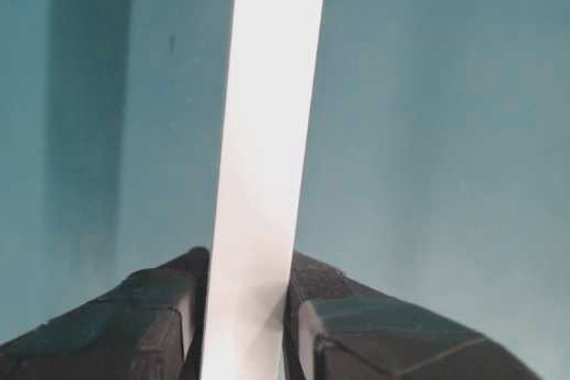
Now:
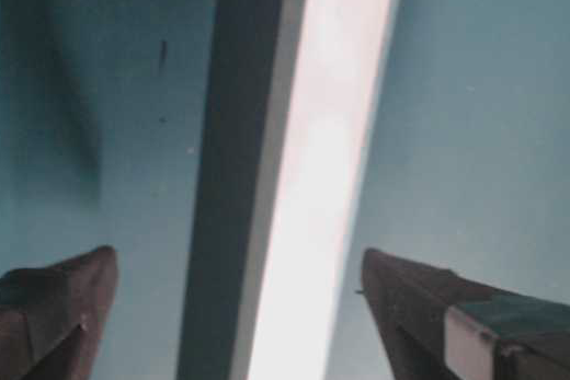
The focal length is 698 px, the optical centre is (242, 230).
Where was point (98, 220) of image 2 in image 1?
[146, 142]
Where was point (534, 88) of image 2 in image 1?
[400, 62]
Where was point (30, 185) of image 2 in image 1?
[107, 121]
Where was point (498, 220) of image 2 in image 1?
[384, 143]
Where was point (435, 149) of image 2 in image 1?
[344, 99]
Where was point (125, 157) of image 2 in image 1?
[163, 103]
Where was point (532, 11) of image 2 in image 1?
[395, 18]
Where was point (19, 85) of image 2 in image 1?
[103, 62]
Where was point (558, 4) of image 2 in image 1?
[410, 14]
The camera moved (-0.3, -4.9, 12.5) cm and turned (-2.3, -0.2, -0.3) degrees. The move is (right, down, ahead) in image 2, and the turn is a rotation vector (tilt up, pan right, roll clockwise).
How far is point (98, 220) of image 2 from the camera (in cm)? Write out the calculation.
Match in image 1: (146, 142)
Lens distortion: small
Without the rotation = (146, 142) rotated by (2.3, 0.2, 0.3) degrees = (148, 113)
Disparity in y = 113 - 220 = -107 px
Pixels from centre = 113 - 230 = -117 px
Depth = (focal length * move down - pixels from centre * move ahead) / disparity = (698 * (-4.9) - (-117) * 12.5) / (-107) = (-3420.2 - (-1462.5)) / (-107) = -1957.7 / (-107) = 18.3 cm
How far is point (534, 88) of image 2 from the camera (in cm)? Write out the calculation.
Match in image 1: (400, 62)
Lens distortion: small
Without the rotation = (400, 62) rotated by (2.3, 0.2, 0.3) degrees = (405, 33)
Disparity in x = 405 - 534 = -129 px
Pixels from centre = 405 - 242 = 163 px
Depth = (focal length * move right - pixels from centre * move ahead) / disparity = (698 * (-0.3) - 163 * 12.5) / (-129) = (-209.4 - 2037.5) / (-129) = -2246.9 / (-129) = 17.4 cm
